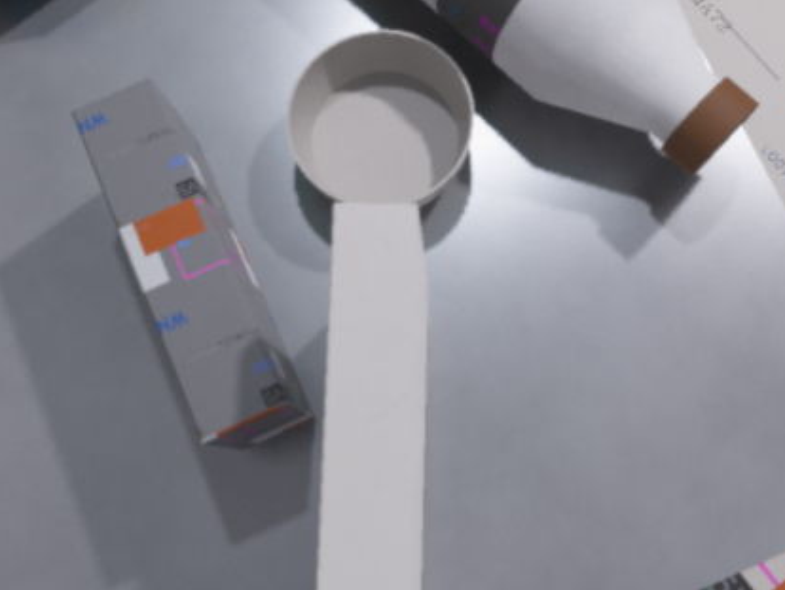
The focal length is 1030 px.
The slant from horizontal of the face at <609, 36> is 32°.
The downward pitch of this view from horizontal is 79°.
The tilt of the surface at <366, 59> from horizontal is 76°.
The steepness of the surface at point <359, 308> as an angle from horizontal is 0°.
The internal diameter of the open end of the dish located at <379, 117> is 5.9 cm.
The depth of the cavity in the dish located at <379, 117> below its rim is 2.3 cm.
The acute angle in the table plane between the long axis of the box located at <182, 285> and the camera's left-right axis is 66°.
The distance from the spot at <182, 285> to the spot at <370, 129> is 9.8 cm.
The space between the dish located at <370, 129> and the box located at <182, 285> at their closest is 2.9 cm.
